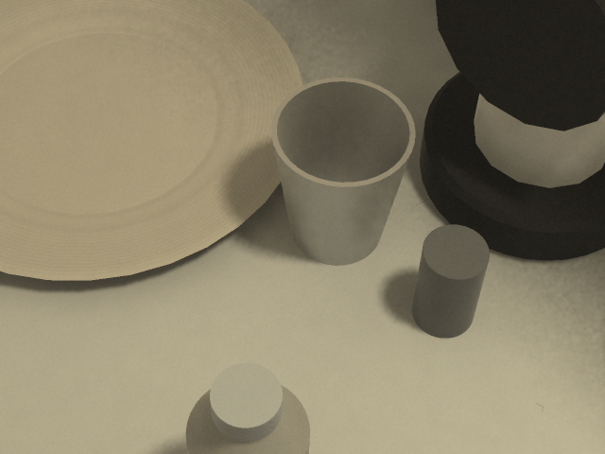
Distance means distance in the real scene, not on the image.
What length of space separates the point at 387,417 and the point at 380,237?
110mm

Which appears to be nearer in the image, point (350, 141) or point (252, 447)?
point (252, 447)

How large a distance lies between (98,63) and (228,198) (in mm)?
144

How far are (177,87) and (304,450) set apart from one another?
0.993ft

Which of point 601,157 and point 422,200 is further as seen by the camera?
point 422,200

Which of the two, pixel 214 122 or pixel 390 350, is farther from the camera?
pixel 214 122

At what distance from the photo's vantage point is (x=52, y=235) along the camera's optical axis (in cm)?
63.4

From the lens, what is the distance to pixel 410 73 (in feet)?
2.386

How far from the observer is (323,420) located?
0.581 m

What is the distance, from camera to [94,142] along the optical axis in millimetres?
683

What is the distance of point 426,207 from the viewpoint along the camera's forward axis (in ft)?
2.176

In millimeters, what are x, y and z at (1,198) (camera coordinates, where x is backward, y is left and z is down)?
(-654, 175, -17)

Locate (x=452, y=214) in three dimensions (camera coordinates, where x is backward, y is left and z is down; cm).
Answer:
(-64.4, -8.6, -0.7)

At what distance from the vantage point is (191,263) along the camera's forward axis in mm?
637

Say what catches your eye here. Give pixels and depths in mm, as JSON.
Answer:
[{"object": "cylinder", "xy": [449, 280], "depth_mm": 565}, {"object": "bottle", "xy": [248, 415], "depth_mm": 458}]

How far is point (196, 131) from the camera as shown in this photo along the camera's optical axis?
689 millimetres

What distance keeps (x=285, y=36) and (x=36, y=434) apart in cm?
31.4

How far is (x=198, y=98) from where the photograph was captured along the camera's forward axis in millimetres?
706
